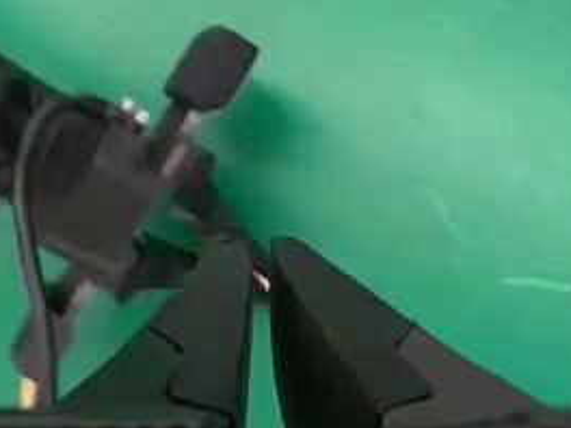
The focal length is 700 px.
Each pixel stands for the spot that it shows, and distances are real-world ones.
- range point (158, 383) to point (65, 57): 39.7 centimetres
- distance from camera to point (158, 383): 6.3 centimetres
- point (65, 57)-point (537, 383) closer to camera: Point (537, 383)
